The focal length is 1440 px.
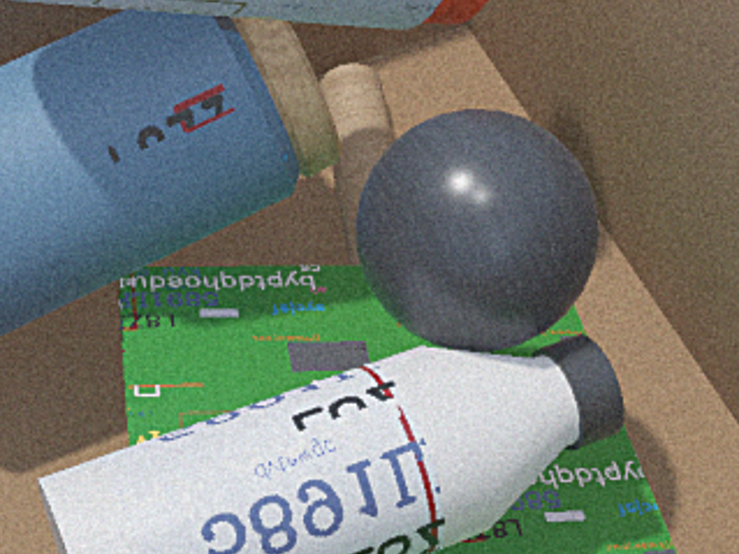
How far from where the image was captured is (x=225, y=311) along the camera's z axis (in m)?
0.47

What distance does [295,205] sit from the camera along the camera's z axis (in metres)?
0.56

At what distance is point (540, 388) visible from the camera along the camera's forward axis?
38.0cm

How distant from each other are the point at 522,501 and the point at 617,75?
0.489 ft

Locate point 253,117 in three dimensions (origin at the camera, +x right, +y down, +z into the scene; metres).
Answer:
(-0.035, -0.048, 0.438)

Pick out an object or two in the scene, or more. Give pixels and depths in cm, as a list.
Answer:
- ball (478, 230): 36.1 cm
- jar (86, 163): 43.1 cm

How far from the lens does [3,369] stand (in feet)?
1.70

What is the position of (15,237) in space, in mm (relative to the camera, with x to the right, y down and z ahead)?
(-104, -12, 431)

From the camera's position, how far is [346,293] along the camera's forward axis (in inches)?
19.31

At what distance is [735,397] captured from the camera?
481 millimetres

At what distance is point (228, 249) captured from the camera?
54.4cm

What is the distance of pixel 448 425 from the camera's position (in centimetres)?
36.0
